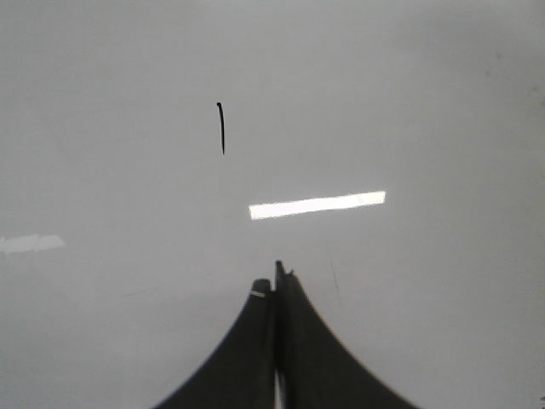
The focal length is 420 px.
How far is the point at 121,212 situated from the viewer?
38.2 cm

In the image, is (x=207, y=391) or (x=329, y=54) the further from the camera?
(x=329, y=54)

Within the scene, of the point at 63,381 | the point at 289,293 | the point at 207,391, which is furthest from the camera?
the point at 63,381

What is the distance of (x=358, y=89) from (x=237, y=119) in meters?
0.115

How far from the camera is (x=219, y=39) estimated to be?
398 mm

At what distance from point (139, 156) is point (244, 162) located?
0.098 m

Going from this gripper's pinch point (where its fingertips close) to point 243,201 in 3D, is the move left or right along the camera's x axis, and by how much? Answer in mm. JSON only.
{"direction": "left", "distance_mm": 26}

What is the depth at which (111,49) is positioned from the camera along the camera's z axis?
1.316 feet

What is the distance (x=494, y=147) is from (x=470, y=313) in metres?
0.146

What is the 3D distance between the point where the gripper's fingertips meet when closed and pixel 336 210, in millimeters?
264

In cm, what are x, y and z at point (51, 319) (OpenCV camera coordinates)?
(-19.2, 10.9, 37.2)

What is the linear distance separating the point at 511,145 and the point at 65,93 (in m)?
0.411

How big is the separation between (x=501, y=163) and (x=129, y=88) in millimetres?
345

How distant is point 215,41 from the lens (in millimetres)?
398

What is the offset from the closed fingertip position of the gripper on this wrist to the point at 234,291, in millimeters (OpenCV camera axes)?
(-34, 53, 251)

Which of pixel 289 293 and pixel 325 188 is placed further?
pixel 325 188

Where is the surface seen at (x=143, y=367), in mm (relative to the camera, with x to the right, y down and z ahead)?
(-108, 148, 363)

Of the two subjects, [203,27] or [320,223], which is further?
[203,27]

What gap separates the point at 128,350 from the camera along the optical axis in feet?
1.198

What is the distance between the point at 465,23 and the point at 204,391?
421mm

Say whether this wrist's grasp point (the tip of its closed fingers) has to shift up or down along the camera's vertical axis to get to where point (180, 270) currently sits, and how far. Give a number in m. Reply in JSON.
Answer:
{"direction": "down", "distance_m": 0.035}

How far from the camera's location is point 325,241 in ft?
1.215

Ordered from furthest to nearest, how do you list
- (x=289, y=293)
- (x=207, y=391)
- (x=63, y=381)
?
(x=63, y=381)
(x=289, y=293)
(x=207, y=391)

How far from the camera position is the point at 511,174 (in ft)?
1.219

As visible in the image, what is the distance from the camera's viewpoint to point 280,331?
0.087m

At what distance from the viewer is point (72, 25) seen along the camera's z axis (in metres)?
0.406

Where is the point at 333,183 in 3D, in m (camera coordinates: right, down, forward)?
(0.057, -0.010, 0.377)
